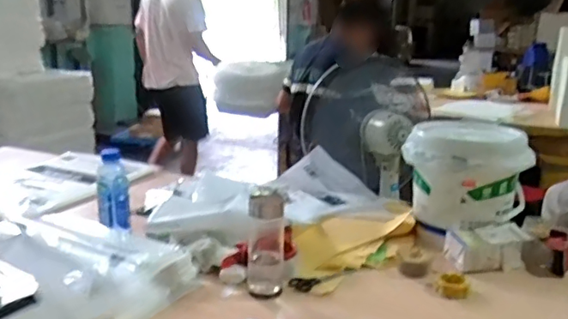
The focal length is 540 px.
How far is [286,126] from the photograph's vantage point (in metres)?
2.68

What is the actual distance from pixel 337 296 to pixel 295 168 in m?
0.63

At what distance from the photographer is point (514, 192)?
120.3 centimetres

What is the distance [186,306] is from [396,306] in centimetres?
36.9

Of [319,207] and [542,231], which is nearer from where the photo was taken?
[542,231]

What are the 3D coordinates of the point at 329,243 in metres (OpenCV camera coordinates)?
(0.099, 0.185, 1.182)

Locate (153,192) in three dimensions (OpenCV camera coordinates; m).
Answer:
(-0.322, 0.081, 1.333)

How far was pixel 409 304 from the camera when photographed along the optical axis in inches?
37.92

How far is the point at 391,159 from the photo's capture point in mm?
1520

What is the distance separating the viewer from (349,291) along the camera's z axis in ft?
3.28

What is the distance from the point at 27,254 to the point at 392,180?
970mm

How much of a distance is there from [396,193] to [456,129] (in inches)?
12.77

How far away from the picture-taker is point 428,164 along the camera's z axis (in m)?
1.17

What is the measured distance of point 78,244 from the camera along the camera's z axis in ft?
3.51

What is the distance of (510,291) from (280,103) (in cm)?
180.6

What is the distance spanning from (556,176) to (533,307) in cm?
182.8

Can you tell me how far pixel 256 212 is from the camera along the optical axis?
37.37 inches

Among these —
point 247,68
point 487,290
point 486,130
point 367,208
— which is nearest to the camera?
point 487,290

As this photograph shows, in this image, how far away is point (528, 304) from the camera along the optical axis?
95.6 centimetres

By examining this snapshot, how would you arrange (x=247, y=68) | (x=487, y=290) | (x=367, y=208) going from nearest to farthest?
(x=487, y=290) < (x=367, y=208) < (x=247, y=68)

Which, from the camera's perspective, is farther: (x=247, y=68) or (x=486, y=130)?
(x=247, y=68)

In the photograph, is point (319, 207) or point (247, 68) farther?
point (247, 68)

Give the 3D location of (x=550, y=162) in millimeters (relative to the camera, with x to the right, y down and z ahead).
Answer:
(1320, 15, 2656)
